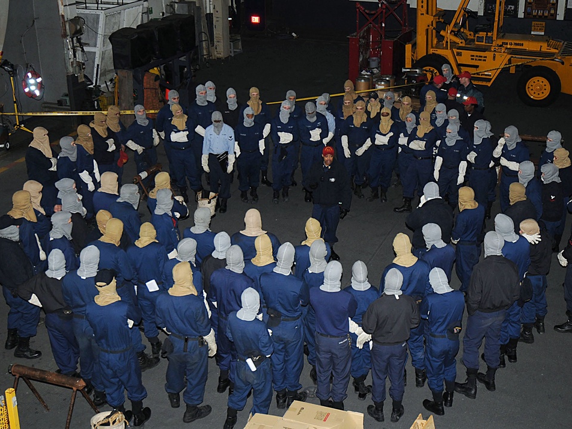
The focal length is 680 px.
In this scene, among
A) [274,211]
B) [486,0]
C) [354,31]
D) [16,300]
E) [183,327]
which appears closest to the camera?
[183,327]

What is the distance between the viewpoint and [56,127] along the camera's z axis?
1566 cm

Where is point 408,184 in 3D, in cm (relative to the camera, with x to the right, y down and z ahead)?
(208, -52, 1150)

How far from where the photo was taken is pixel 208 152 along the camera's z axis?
11341 millimetres

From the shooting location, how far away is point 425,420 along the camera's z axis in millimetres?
5648

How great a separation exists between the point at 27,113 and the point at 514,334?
11.5 meters

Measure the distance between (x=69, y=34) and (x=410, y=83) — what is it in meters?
8.22

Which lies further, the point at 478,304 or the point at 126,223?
the point at 126,223

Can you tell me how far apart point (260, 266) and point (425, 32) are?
462 inches

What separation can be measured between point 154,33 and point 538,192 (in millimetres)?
9838

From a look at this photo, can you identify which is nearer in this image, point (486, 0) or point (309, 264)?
point (309, 264)

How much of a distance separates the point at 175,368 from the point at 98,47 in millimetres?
11366

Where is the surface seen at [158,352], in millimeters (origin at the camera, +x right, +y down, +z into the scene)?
(-1555, 1680, 8248)

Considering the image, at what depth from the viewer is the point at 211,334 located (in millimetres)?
6999

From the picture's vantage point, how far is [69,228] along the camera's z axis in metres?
8.23

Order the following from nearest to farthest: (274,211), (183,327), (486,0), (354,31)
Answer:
(183,327), (274,211), (486,0), (354,31)

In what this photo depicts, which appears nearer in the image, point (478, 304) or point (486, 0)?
point (478, 304)

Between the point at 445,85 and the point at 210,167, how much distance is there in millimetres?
5373

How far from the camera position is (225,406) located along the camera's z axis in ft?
24.4

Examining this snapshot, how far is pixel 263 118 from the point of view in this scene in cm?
1178

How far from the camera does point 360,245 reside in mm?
10730

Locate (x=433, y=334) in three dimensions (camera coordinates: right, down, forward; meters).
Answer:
(1.52, 1.24, 6.95)

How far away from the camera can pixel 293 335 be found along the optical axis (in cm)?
703
